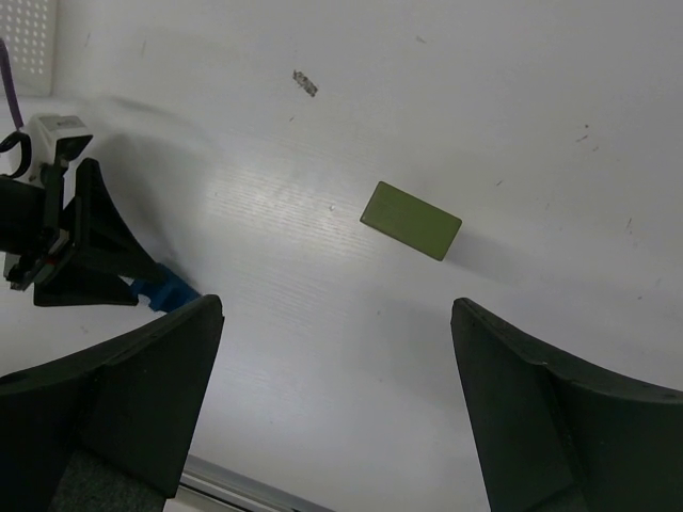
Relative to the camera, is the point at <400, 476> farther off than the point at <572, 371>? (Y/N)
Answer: Y.
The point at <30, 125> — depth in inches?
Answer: 14.2 inches.
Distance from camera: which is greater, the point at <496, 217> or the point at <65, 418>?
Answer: The point at <496, 217>.
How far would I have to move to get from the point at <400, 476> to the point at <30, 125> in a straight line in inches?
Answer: 18.0 inches.
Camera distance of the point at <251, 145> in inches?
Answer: 16.1 inches.
